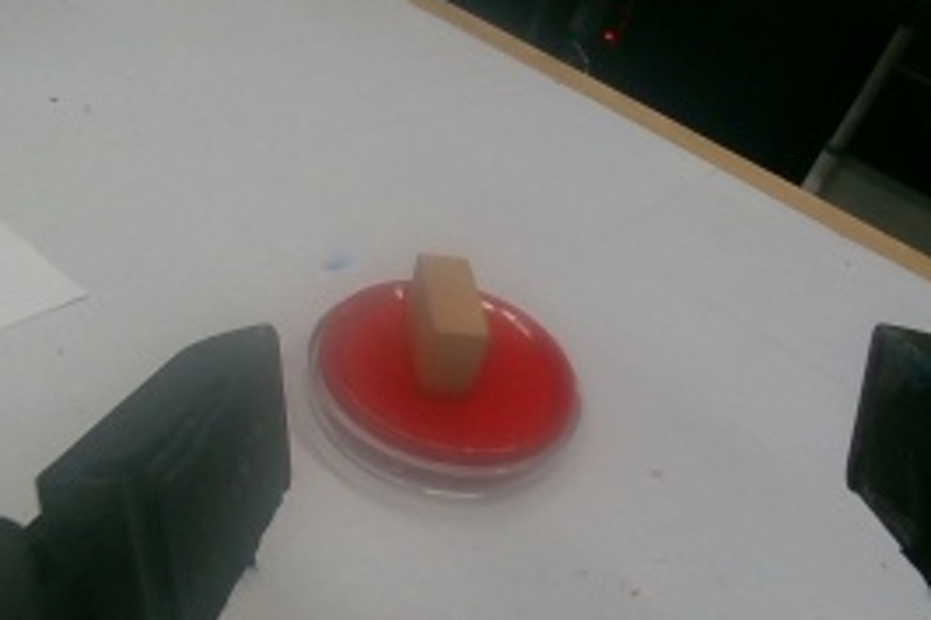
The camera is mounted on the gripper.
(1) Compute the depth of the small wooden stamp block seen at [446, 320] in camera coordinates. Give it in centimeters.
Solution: Its depth is about 19.8 centimeters.
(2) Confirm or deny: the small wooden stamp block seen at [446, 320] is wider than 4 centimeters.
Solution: No.
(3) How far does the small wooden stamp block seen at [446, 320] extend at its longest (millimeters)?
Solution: Around 39 millimeters, longest side.
